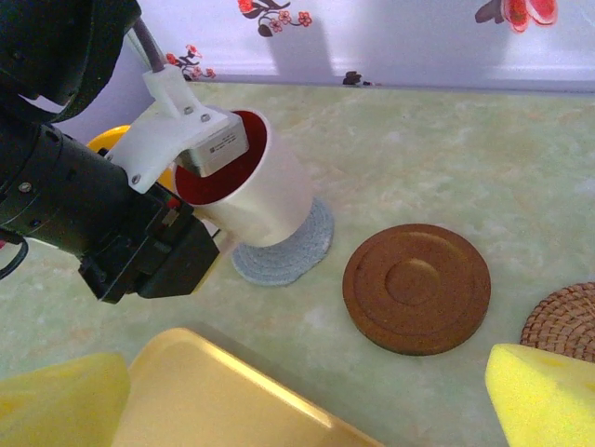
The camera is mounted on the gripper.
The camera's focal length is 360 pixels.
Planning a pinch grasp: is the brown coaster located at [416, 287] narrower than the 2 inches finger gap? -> no
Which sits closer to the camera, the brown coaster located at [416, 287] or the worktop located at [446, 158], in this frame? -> the brown coaster
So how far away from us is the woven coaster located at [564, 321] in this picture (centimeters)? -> about 23.4 centimeters
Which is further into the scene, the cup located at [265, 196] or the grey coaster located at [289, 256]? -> the grey coaster
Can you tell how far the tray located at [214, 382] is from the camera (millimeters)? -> about 284 millimeters
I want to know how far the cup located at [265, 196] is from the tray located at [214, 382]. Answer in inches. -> about 6.1 inches
